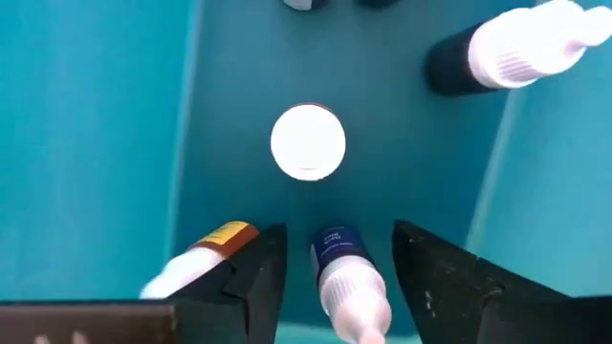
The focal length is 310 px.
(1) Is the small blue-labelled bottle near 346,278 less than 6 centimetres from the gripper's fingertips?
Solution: Yep.
